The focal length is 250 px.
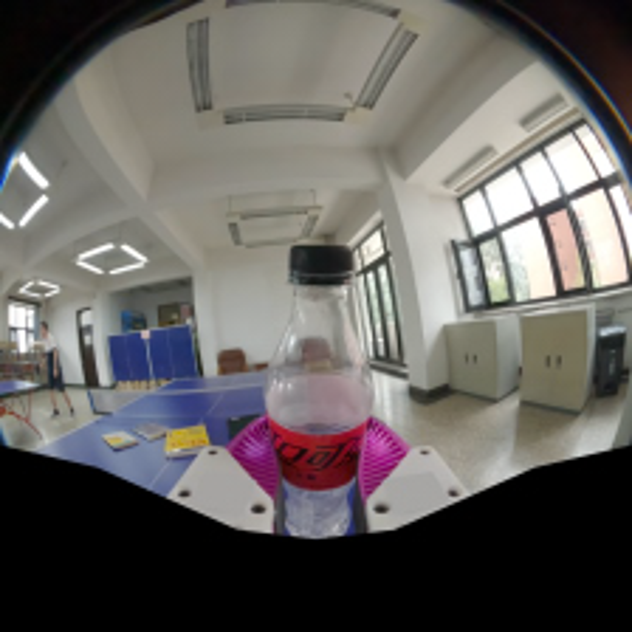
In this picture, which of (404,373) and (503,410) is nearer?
(503,410)

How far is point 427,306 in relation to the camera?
2961 mm

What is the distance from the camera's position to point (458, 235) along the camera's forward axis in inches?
133.31

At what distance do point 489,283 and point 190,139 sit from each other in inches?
189.90

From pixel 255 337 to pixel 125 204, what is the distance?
463.8cm

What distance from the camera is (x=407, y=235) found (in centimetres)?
297.5

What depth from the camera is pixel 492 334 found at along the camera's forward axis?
7.007ft

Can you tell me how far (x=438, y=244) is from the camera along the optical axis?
3112 mm

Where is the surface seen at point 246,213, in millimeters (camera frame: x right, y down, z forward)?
(-1201, -1765, 3895)

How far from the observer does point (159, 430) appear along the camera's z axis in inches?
33.14

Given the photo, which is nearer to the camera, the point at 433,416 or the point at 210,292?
the point at 433,416

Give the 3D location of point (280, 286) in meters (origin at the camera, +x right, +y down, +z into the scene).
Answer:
(-0.953, -0.771, 6.528)

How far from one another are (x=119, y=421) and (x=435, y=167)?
4103 mm

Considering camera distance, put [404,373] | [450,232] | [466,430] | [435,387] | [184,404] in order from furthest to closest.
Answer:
[404,373], [450,232], [435,387], [466,430], [184,404]

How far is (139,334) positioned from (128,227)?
10.241 feet

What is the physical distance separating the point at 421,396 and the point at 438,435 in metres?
1.193

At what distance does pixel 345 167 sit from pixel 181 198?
7.505 feet

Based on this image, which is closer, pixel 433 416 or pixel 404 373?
pixel 433 416

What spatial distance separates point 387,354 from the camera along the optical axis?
17.044ft

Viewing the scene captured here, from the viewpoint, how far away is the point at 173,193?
253.3 cm

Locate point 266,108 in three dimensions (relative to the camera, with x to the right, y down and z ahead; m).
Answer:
(-0.475, -1.969, 1.675)

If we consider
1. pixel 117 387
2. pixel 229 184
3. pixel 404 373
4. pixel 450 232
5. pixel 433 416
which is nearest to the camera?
pixel 433 416

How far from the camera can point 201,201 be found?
3749mm
